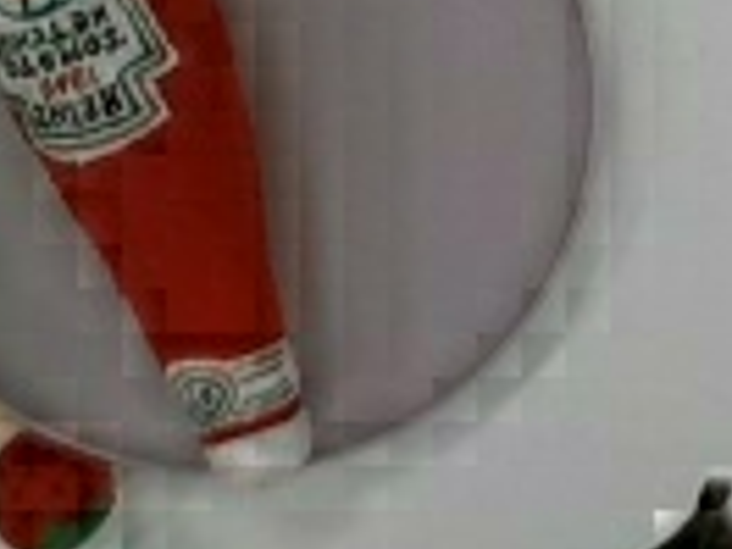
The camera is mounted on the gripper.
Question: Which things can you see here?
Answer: I can see a ketchup bottle, a round greyish plate-like object, part of a red and green item, and something dark in the corner.

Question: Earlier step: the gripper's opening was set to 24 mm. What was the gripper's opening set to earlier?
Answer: The gripper's opening was set to 24 mm.

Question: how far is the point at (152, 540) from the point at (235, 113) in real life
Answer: 15.1 cm.

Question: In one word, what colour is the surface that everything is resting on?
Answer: White

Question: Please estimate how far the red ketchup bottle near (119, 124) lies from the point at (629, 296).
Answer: 17.2 cm.

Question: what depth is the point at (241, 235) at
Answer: 51.6 cm.

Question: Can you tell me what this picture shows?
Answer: A red Heinz tomato ketchup bottle with a white cap lies across a round greyish plate-like object on a pale surface, with part of a red and green item at the lower left.

